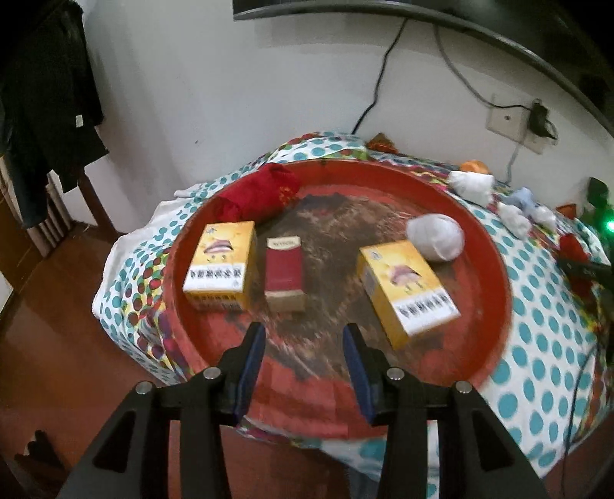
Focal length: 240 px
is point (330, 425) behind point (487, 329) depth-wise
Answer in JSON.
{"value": false}
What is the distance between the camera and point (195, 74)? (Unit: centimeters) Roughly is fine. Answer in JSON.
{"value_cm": 42}
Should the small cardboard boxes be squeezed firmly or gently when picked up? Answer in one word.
Gently
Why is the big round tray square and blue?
It isn't; it's round and red.
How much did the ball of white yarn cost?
Can't tell from the photo.
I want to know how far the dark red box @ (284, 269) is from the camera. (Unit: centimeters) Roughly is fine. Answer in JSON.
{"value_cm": 18}
